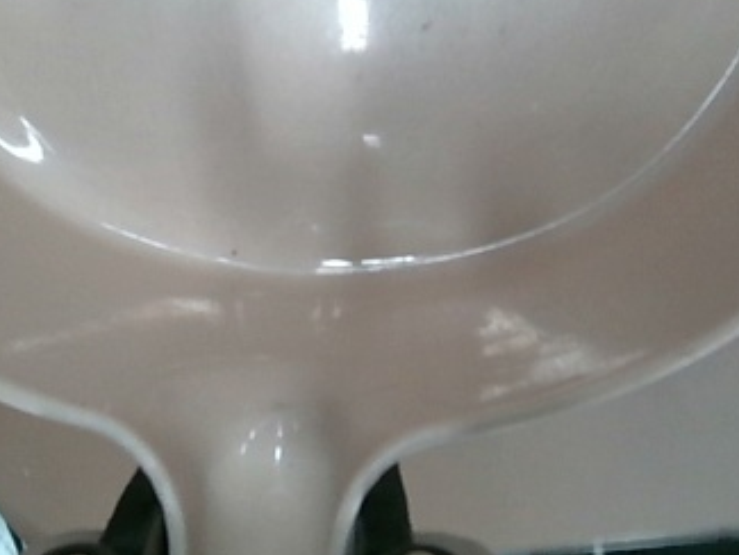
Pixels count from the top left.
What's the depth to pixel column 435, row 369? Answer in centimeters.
16.9 cm.
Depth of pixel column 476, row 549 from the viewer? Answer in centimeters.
Maybe 14.1 cm.
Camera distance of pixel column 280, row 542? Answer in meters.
Roughly 0.139 m.
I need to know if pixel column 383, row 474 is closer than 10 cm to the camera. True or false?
false
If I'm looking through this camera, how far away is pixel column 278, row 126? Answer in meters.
That's 0.199 m.
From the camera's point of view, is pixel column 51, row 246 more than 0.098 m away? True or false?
true
